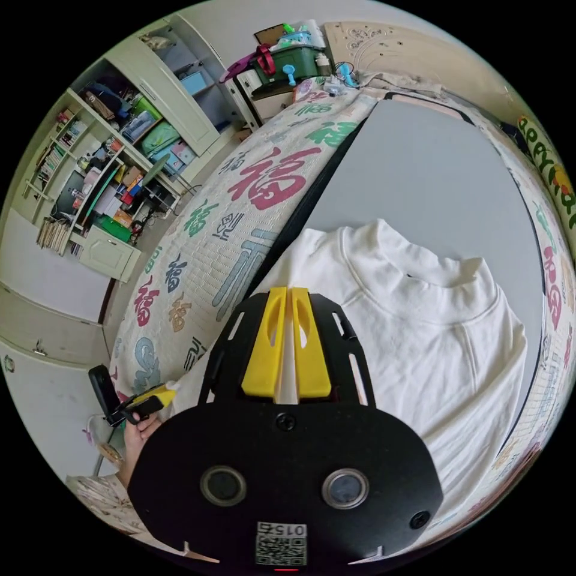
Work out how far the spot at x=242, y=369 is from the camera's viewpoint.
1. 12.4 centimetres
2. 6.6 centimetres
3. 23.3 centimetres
2
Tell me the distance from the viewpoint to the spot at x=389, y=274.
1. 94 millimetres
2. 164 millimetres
2
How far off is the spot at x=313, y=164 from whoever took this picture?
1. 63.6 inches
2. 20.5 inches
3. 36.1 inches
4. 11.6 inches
4
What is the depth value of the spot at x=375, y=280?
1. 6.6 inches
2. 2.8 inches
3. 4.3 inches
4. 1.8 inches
1
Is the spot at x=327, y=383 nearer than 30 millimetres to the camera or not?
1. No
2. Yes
1
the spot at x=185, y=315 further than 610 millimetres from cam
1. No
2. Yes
1
